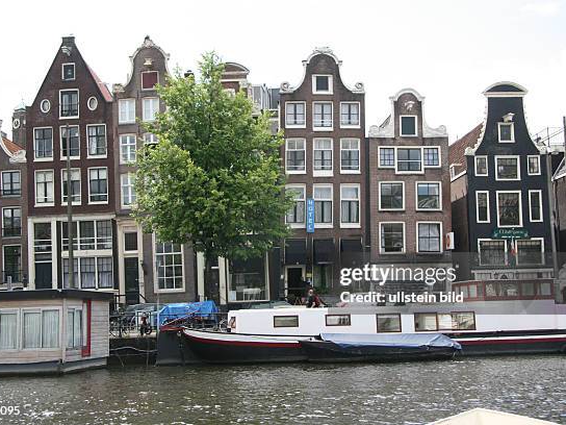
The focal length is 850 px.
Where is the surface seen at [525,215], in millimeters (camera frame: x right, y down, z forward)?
(14886, 159, 52380)

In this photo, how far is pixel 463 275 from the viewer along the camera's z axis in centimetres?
5135

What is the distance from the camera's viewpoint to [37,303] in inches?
1241

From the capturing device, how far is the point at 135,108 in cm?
5237

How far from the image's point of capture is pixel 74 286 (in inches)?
1991

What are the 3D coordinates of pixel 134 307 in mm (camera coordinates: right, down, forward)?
(-7637, 4904, 43736)

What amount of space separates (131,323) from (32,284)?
1511 cm

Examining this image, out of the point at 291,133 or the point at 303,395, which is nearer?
the point at 303,395

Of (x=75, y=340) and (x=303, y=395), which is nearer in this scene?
(x=303, y=395)

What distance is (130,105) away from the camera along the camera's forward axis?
2068 inches

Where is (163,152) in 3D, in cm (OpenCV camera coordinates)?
(-553, -278, 3945)

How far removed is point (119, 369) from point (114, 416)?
12438mm

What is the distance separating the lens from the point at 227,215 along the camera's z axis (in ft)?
128

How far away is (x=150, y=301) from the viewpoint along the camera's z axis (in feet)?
167

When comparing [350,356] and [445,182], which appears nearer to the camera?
[350,356]

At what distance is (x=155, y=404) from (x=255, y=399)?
110 inches

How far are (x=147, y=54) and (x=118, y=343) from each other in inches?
876

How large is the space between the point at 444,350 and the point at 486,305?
3.68m

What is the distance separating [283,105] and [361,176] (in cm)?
641

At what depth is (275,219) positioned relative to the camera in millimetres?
41499

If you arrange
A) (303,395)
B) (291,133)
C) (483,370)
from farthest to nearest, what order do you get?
(291,133) > (483,370) > (303,395)

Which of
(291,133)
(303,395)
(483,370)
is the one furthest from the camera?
(291,133)

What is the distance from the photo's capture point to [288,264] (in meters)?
50.9
